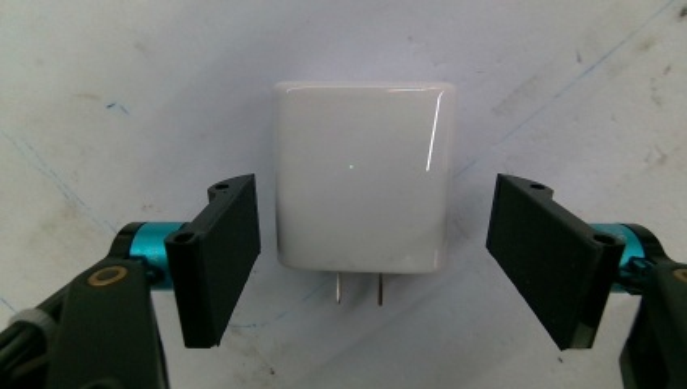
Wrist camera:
Q: How far is the white USB charger block from me, looking through this camera in centimeters? Answer in a sentence.
A: The camera is separated from the white USB charger block by 9 cm.
Q: What would you say the width of the white USB charger block is in centimeters? Answer in a sentence.
A: The white USB charger block is roughly 5 cm across.
